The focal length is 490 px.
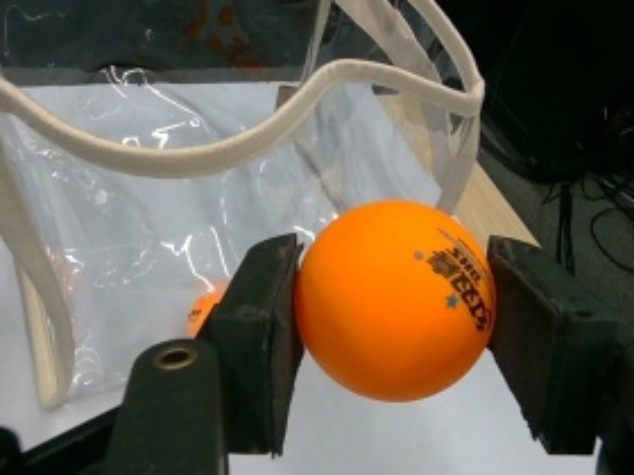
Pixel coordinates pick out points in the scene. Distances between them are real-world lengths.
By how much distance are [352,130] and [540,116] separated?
1239 millimetres

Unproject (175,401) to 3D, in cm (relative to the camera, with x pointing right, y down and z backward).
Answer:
(-1.8, 2.1, -6.3)

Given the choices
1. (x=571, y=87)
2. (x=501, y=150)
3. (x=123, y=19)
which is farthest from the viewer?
(x=501, y=150)

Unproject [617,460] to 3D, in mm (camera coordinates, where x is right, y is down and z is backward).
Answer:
(43, 32, -67)

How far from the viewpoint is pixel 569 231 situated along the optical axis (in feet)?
4.875

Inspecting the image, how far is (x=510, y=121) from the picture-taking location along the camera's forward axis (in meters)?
1.593

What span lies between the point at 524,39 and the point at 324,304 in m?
1.492

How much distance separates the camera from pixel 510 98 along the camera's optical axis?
149.4cm

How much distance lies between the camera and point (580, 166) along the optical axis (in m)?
1.596

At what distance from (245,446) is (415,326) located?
34mm

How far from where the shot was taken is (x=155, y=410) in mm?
61

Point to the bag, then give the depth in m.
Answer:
[191, 166], 0.144 m

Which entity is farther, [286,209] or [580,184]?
[580,184]

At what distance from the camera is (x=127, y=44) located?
0.405 metres

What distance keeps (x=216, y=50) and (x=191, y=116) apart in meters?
0.062

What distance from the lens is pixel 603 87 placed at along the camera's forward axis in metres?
1.376

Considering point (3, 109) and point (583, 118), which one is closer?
point (3, 109)

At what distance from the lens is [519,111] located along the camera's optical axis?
4.983 ft
